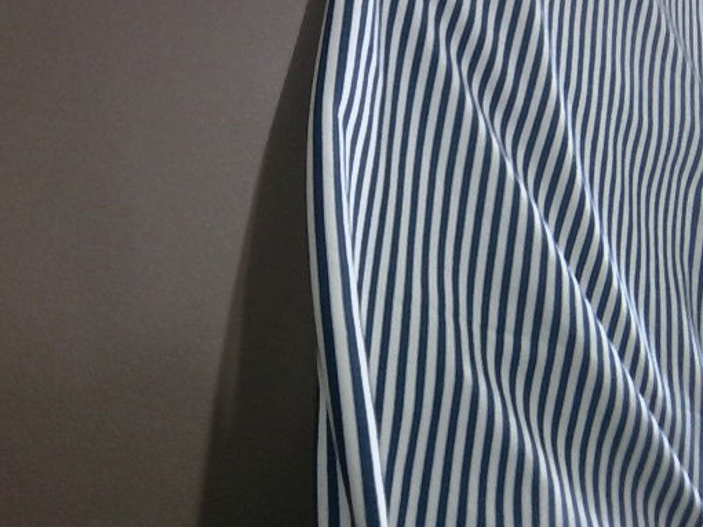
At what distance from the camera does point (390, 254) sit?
0.207 metres

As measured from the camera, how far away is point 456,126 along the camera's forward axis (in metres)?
0.229

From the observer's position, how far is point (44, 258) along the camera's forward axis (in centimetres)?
15.9

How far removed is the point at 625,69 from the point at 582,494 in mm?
182

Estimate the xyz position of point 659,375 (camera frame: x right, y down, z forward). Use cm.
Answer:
(12.2, 4.5, 25.9)

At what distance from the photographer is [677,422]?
259 millimetres

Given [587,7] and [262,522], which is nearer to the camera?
[262,522]

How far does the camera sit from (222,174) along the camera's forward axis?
18.7cm

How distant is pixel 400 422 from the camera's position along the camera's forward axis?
0.644 ft

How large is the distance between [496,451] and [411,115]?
115 mm

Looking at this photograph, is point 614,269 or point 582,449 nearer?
point 582,449

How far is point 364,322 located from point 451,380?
34 millimetres

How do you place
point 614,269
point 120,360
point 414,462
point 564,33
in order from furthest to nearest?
point 564,33 → point 614,269 → point 414,462 → point 120,360

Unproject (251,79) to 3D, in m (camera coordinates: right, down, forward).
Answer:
(-0.031, -0.057, 0.197)

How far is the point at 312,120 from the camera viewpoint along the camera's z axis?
0.200 m

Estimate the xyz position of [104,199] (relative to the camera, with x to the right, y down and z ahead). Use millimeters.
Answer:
(-66, -17, 169)

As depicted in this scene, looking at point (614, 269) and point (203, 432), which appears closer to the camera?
point (203, 432)

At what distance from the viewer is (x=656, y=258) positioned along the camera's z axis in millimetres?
274

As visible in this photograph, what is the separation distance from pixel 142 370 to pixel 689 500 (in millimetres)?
208

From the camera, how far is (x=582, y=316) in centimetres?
23.1

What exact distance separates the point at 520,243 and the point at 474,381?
0.174 feet

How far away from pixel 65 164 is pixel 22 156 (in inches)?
0.40

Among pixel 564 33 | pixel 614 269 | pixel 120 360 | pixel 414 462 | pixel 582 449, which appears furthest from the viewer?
pixel 564 33
